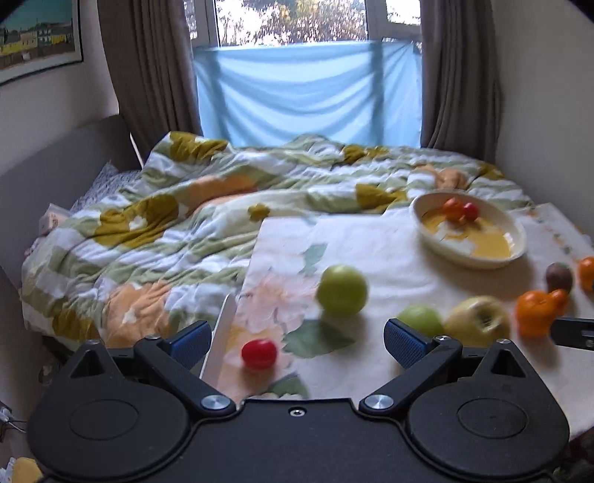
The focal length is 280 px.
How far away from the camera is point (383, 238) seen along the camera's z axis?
1.267 feet

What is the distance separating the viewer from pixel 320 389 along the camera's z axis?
223 mm

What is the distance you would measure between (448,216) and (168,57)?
144.8 centimetres

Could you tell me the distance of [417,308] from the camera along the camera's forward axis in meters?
0.229

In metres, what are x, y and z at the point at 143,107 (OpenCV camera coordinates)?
(-0.847, -0.836, 1.180)

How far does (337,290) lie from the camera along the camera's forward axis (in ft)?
0.863

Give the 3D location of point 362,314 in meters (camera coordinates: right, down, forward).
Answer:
(0.069, 0.058, 0.286)

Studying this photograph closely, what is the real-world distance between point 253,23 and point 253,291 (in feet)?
5.085

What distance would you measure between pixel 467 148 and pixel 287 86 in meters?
1.080

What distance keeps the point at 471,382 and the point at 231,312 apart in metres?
0.245

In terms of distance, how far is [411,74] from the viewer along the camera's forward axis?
1.214 metres

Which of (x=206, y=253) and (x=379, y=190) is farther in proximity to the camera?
(x=379, y=190)

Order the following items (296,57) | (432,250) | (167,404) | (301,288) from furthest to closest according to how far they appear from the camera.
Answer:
1. (296,57)
2. (432,250)
3. (301,288)
4. (167,404)

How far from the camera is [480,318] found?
0.648 ft

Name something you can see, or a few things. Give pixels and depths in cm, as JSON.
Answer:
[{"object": "rumpled flowered duvet", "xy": [167, 208], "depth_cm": 85.5}, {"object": "cream bowl", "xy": [516, 230], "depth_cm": 33.3}, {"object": "yellow apple", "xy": [477, 318], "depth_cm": 19.8}, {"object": "board", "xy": [223, 334], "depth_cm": 25.2}, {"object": "red tomato", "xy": [259, 354], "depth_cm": 23.6}]

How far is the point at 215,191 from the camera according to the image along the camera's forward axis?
87.8cm

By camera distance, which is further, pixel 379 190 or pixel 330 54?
pixel 330 54

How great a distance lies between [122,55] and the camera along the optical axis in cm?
96.3
